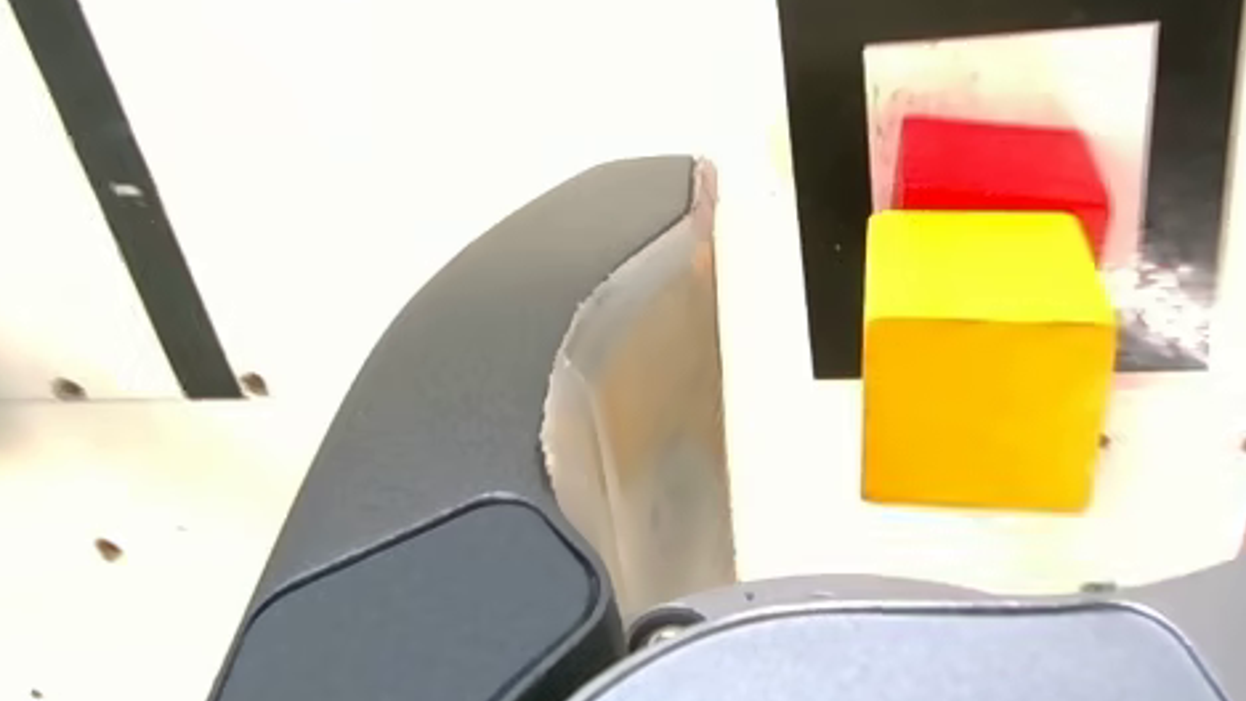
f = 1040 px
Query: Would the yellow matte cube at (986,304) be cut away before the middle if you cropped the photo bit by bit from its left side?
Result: no
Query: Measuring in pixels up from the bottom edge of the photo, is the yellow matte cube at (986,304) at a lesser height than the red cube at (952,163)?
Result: yes
